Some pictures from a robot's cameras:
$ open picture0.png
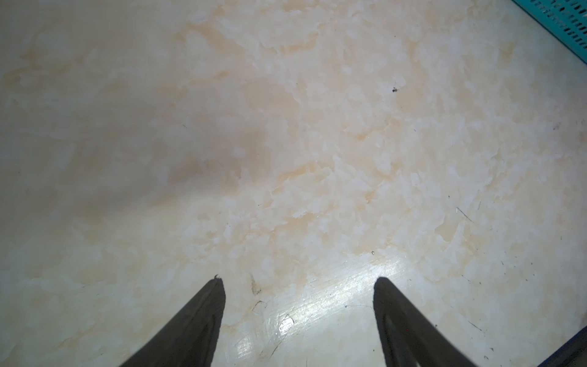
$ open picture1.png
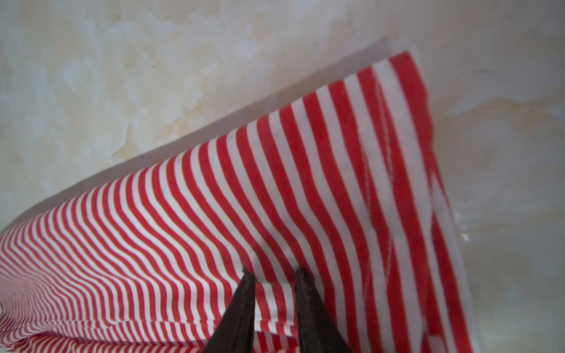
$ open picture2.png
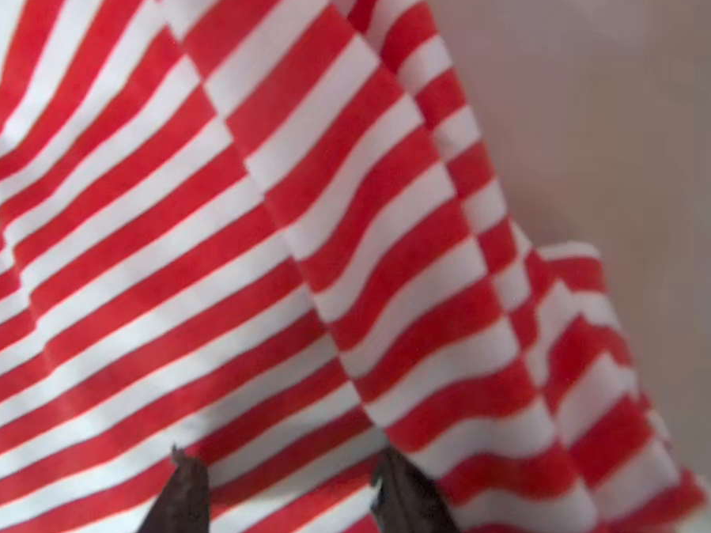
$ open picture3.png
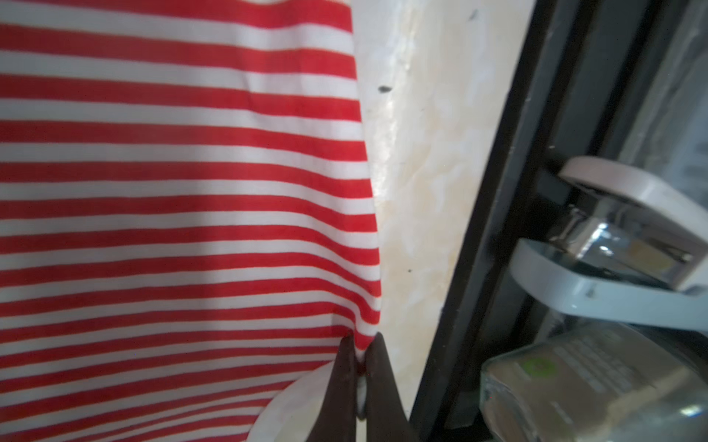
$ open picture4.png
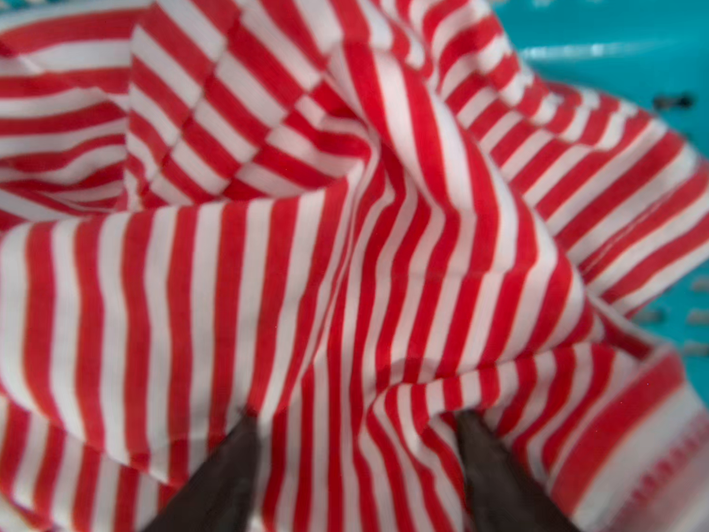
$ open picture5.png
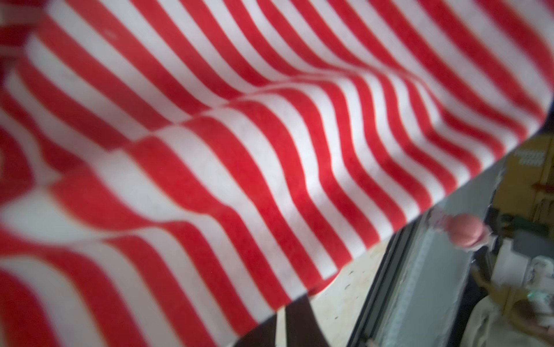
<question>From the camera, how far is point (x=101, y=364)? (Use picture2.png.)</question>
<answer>4.4 inches.</answer>
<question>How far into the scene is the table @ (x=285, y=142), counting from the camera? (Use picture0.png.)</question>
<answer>9.7 inches.</answer>
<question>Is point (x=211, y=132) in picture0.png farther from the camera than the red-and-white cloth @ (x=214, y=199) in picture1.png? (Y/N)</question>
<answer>Y.</answer>
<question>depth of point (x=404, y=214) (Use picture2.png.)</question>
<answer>3.1 inches.</answer>
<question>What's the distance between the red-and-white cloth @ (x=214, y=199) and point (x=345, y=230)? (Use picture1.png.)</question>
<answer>2.4 inches.</answer>
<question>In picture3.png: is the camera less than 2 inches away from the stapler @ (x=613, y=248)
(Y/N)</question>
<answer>N.</answer>
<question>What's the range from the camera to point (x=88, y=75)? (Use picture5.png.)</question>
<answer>2.6 inches.</answer>
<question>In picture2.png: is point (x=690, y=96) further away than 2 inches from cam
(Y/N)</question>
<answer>Y.</answer>
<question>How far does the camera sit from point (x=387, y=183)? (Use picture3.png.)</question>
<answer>3.5 inches.</answer>
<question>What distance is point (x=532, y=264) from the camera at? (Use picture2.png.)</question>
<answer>3.4 inches.</answer>
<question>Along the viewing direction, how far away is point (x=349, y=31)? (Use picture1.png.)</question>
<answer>2.8 inches.</answer>
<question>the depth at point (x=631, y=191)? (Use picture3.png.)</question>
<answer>3.0 inches.</answer>
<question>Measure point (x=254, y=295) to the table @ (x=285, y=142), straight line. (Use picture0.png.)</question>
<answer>6.3 inches.</answer>
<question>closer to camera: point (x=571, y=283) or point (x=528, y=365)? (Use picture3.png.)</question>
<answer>Point (x=571, y=283).</answer>
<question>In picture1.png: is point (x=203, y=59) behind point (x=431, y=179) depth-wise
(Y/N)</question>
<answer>Y.</answer>
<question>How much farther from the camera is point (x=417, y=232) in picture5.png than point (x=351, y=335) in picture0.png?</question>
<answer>1.9 inches.</answer>
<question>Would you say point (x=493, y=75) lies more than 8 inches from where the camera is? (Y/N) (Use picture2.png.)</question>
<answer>N.</answer>
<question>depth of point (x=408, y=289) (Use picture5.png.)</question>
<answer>11.6 inches.</answer>
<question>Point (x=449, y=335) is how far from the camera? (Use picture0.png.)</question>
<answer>10.4 inches.</answer>
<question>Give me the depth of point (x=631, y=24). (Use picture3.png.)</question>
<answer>3.5 inches.</answer>
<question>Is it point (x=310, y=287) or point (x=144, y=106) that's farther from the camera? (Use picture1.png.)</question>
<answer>Point (x=144, y=106).</answer>
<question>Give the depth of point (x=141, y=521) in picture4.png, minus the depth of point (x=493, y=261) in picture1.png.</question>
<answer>1.0 inches.</answer>
